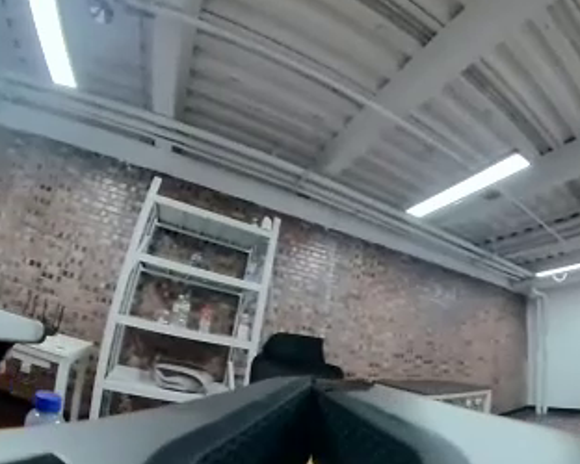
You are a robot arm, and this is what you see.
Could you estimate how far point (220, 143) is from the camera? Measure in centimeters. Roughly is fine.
Approximately 230 cm
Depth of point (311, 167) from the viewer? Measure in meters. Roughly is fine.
Approximately 2.92 m
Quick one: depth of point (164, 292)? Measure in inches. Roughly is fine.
Approximately 89 in
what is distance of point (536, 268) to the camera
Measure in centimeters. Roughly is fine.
Approximately 385 cm
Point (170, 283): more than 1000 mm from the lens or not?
Yes
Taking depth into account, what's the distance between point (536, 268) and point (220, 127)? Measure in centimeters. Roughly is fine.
Approximately 534 cm
